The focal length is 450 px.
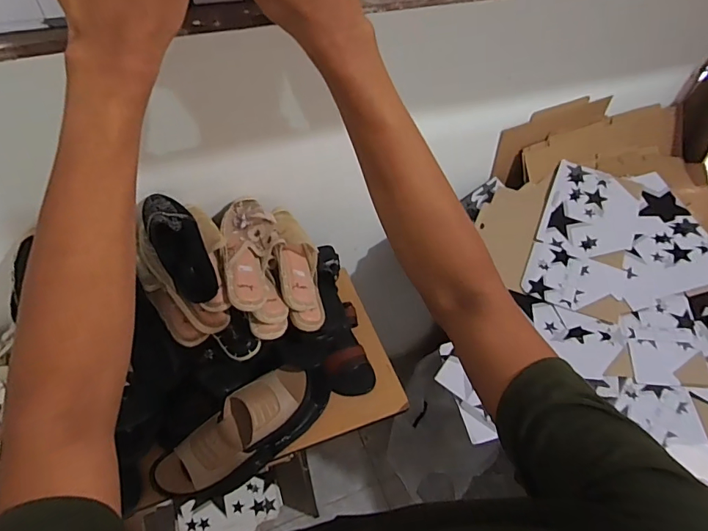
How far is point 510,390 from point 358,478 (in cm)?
139.1

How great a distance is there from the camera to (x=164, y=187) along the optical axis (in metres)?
0.838

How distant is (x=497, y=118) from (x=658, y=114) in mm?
513

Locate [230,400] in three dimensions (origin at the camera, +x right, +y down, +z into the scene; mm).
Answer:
(-231, 253, 846)

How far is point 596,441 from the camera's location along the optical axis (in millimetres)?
302

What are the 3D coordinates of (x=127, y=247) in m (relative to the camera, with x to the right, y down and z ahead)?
(-0.161, -0.013, 0.321)

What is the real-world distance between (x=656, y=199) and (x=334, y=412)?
3.089 feet

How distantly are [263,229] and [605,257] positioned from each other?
0.782 meters

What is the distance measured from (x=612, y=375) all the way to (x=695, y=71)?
895 mm

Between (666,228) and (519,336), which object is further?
(666,228)

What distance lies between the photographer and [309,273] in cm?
88.1

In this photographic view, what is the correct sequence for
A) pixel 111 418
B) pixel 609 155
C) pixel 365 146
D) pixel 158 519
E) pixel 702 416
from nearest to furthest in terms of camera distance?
pixel 111 418 → pixel 365 146 → pixel 702 416 → pixel 609 155 → pixel 158 519

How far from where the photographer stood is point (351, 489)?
5.090 ft

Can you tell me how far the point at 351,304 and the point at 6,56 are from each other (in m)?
0.795

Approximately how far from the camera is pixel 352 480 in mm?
1570

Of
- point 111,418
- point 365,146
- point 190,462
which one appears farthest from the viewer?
point 190,462

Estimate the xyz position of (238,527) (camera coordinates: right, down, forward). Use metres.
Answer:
(-0.323, 0.730, 1.261)

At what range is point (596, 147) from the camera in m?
1.201

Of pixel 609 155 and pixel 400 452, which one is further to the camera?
pixel 400 452

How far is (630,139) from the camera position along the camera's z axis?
1.235 metres

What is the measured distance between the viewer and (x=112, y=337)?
316 mm

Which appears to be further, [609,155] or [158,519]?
[158,519]

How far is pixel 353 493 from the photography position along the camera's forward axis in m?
1.547
